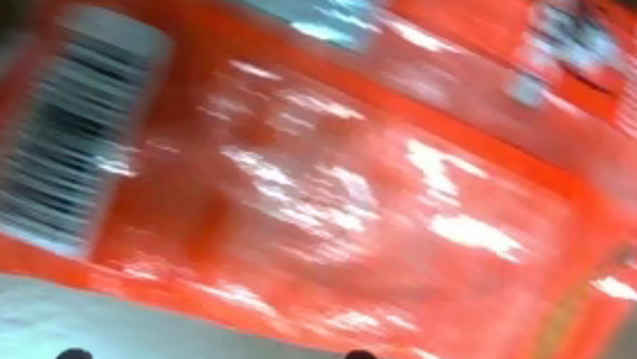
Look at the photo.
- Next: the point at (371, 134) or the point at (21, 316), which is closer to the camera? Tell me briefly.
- Closer: the point at (371, 134)
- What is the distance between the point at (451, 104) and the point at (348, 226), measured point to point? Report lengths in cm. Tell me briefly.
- Best guess: 2.9 cm.
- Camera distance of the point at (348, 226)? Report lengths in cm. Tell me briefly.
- Looks like 13.8 cm.
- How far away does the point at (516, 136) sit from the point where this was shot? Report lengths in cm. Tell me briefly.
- 14.8 cm, roughly.
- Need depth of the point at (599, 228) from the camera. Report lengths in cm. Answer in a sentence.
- It's 16.5 cm away.
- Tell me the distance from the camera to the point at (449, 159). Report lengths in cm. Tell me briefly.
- 14.2 cm from the camera.
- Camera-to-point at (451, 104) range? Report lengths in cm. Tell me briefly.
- Depth: 14.1 cm.
